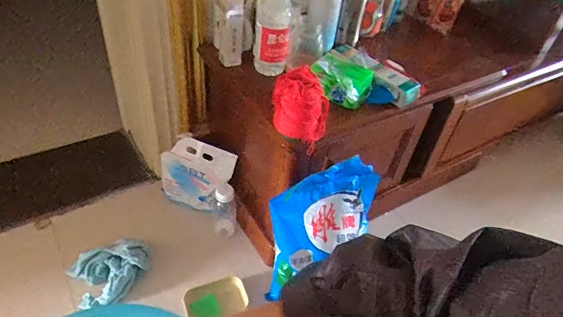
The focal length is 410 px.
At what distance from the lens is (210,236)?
1049 mm

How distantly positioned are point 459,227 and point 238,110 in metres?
0.823

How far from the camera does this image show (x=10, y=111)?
1.389 m

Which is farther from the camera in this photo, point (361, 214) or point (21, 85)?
point (21, 85)

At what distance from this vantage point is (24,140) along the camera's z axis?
4.740 ft

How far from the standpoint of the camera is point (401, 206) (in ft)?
3.787

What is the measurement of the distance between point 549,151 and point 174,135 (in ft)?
3.695

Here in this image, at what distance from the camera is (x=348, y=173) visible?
78.8 centimetres

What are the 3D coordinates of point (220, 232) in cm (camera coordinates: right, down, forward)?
(-15.6, 19.1, 104.3)

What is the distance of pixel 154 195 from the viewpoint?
104.2 cm

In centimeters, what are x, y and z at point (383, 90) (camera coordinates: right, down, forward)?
(20.0, -13.4, 79.5)

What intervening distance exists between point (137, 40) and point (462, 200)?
1.037 metres

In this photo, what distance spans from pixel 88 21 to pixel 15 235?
2.217 ft

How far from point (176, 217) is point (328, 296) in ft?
2.534

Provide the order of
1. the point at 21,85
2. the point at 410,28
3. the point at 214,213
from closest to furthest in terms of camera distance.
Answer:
the point at 214,213 → the point at 410,28 → the point at 21,85

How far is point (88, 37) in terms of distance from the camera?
4.232ft

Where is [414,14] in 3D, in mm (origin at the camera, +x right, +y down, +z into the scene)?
(382, -413, 1166)

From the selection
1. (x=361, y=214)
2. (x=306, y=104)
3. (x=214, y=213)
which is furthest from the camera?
(x=214, y=213)

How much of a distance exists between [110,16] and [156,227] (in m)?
0.518

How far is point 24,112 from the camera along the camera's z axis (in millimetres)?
1404

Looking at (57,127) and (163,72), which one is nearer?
(163,72)

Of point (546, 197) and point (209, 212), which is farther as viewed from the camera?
point (546, 197)

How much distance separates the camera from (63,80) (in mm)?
1369
